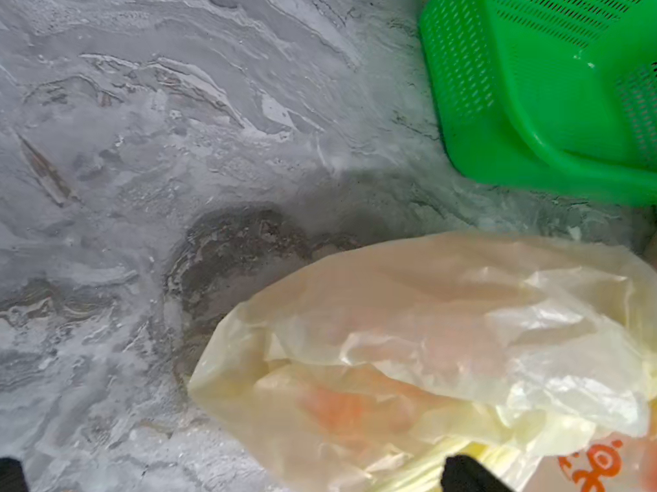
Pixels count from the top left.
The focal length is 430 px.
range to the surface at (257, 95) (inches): 14.1
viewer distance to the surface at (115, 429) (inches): 9.2
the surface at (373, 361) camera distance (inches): 7.4
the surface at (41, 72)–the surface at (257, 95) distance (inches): 6.5
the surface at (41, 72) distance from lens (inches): 10.4
